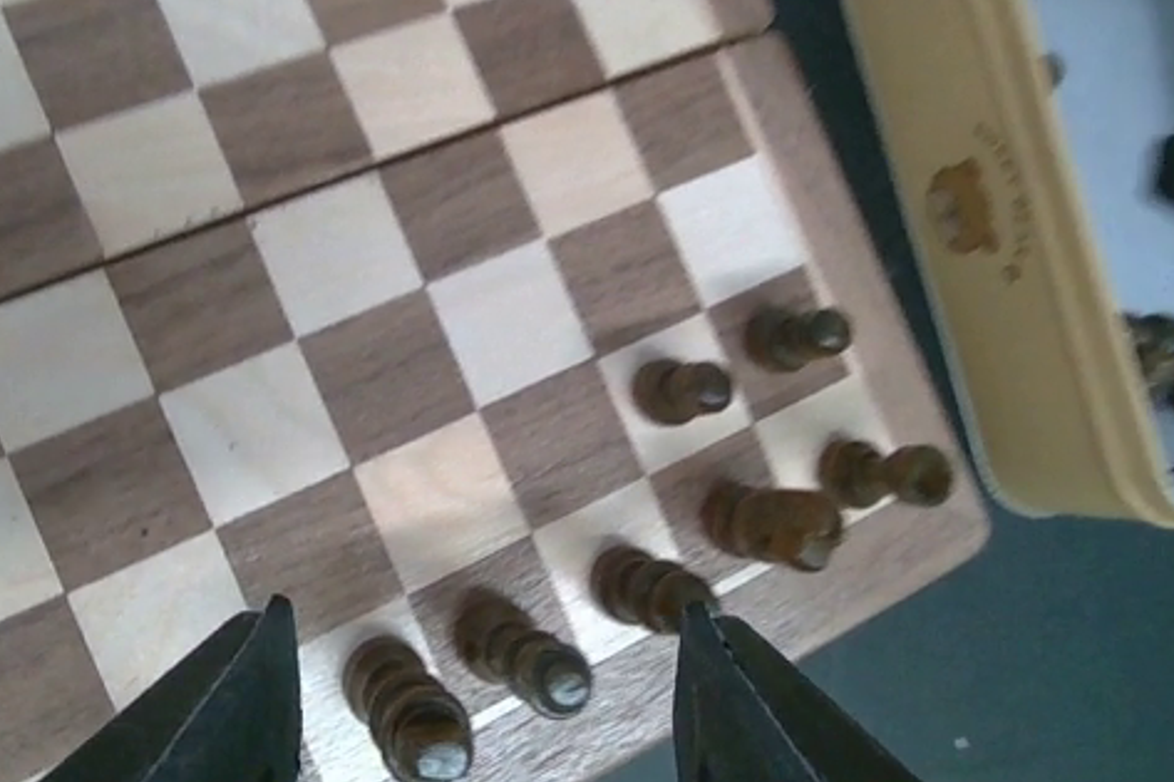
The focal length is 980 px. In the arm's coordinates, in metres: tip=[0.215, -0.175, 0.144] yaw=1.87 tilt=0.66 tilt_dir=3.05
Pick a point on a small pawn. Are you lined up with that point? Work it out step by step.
Small pawn: pixel (644, 589)
Where the gripper would land, going straight down: (341, 567)
Offset right in the image ~ 0.059 m
Offset up in the image ~ -0.003 m
Image right, in the arm's axes = (cos(yaw), sin(yaw)) = (cos(1.87), sin(1.87)) = (-0.295, 0.956)
Image up, in the arm's axes = (-sin(yaw), cos(yaw)) = (-0.956, -0.295)
Move = offset right * image right + offset up * image up = 0.059 * (-0.295, 0.956) + (-0.003) * (-0.956, -0.295) = (-0.015, 0.057) m
Goal = tip + move = (0.215, -0.175) + (-0.015, 0.057) = (0.200, -0.118) m
Length of the move = sqrt((-0.015)**2 + 0.057**2) = 0.059 m
Lined up (within 0.02 m)? 0.059 >= 0.02, so no
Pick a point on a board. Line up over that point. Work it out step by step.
Board: pixel (160, 284)
Where the gripper would land, going straight down: (341, 567)
Offset right in the image ~ -0.040 m
Offset up in the image ~ 0.058 m
Image right, in the arm's axes = (cos(yaw), sin(yaw)) = (cos(1.87), sin(1.87)) = (-0.295, 0.956)
Image up, in the arm's axes = (-sin(yaw), cos(yaw)) = (-0.956, -0.295)
Move = offset right * image right + offset up * image up = -0.040 * (-0.295, 0.956) + 0.058 * (-0.956, -0.295) = (-0.044, -0.055) m
Goal = tip + move = (0.215, -0.175) + (-0.044, -0.055) = (0.171, -0.230) m
Length of the move = sqrt((-0.044)**2 + (-0.055)**2) = 0.070 m
Already lined up (within 0.02 m)? 0.070 >= 0.02, so no
